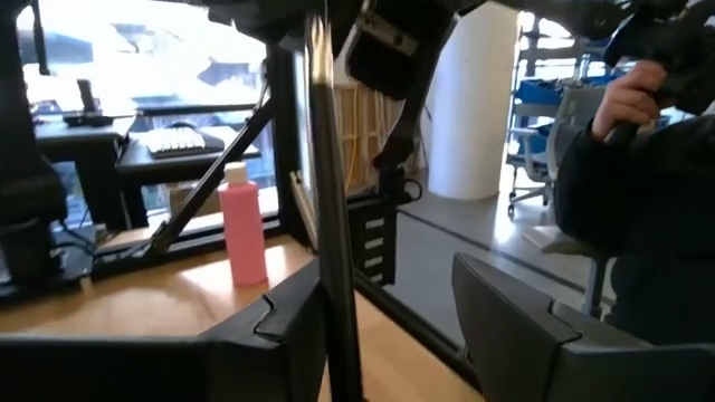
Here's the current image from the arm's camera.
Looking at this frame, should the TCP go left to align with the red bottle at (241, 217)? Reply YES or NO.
YES

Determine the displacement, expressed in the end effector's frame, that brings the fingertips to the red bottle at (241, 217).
left 0.163m, then down 0.117m, then forward 0.331m

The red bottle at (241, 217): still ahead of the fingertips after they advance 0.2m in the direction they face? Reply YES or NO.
YES

